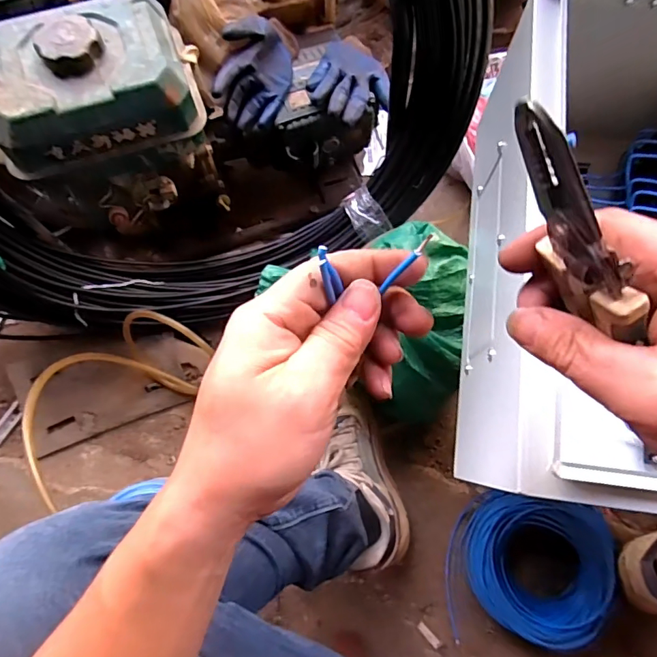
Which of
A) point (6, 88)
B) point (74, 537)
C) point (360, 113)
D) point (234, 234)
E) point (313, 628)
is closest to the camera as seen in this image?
point (74, 537)

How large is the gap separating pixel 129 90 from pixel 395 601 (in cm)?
75.3

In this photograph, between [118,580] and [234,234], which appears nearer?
[118,580]

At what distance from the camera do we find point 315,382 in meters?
0.186

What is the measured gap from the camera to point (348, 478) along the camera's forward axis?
0.566m

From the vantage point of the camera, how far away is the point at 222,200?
0.778 meters

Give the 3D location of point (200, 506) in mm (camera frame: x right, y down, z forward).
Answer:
(-51, 70, 187)

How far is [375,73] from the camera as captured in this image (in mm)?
756

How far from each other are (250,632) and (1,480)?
22.29 inches

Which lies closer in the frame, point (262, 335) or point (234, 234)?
point (262, 335)

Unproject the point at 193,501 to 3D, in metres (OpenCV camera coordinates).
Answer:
(-0.054, 0.069, 0.187)

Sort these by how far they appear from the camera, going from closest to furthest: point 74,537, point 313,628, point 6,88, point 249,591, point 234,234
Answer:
point 74,537 → point 249,591 → point 6,88 → point 313,628 → point 234,234

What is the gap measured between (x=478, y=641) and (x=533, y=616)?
0.099 metres

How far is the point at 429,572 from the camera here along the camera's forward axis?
2.266ft

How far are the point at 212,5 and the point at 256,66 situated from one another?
9.2 centimetres

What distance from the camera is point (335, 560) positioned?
50.3 centimetres

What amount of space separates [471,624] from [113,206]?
0.782 m

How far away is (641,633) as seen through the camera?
0.652m

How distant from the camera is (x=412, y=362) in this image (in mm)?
559

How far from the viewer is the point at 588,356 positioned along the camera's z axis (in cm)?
18.0

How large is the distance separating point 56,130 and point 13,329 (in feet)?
1.167

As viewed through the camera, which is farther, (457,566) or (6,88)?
(457,566)

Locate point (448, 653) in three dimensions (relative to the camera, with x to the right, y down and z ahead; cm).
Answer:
(16.7, 45.1, 65.4)
